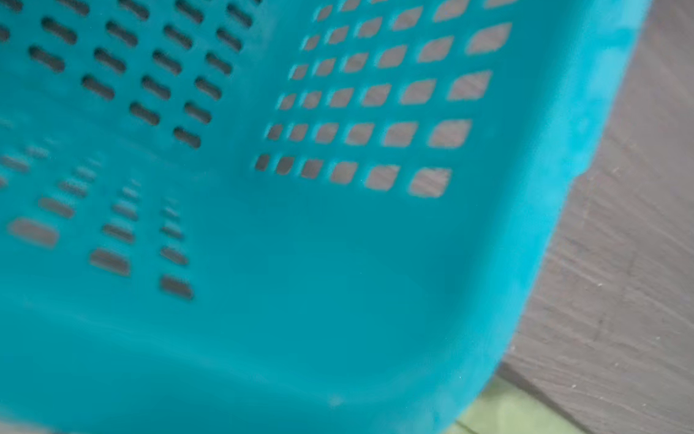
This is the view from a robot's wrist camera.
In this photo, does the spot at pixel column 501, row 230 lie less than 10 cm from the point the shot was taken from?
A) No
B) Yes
B
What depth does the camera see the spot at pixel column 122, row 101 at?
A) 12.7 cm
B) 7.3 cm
A
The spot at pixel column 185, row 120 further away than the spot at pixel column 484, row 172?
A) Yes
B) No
A
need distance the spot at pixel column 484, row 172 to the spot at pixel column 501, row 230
1.2 cm
